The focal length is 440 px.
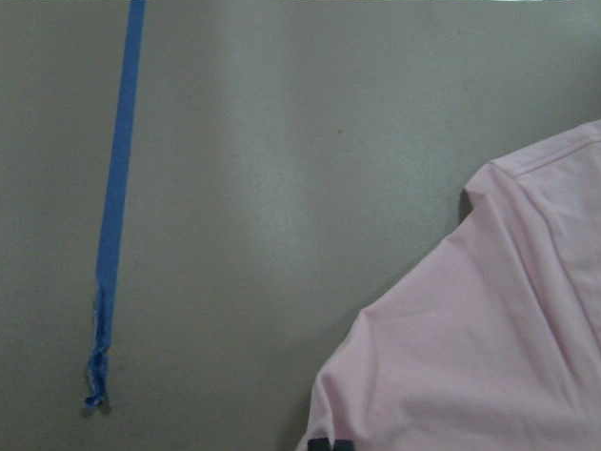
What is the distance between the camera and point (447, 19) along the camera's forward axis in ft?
1.03

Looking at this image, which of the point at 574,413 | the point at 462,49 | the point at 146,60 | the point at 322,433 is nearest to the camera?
the point at 322,433

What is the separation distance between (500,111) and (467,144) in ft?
0.13

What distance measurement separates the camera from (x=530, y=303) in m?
0.22

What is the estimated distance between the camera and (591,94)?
29.2 cm

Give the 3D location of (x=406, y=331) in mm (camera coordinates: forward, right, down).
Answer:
(206, 49, 49)

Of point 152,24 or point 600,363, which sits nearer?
point 600,363

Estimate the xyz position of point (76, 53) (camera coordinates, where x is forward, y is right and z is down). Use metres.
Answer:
(0.270, -0.136, -0.104)

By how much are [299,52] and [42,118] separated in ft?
0.52

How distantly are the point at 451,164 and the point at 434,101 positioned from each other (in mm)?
48

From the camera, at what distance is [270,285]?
0.693 feet

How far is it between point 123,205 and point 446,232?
0.17 metres

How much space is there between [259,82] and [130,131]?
0.08m

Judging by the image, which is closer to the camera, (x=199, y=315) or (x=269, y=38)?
(x=199, y=315)

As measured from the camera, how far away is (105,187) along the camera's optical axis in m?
0.23

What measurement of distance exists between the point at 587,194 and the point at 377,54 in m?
0.15

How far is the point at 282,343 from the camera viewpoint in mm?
199

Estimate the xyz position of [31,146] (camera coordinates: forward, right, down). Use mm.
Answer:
(236, -143, -42)

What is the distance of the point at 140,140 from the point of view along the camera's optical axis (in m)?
0.24

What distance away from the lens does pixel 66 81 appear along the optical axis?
0.849 ft

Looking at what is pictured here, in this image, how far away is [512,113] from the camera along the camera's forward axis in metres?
0.28

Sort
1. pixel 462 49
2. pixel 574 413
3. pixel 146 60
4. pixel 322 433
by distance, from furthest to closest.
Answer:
1. pixel 462 49
2. pixel 146 60
3. pixel 574 413
4. pixel 322 433

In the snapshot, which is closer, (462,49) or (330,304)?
(330,304)
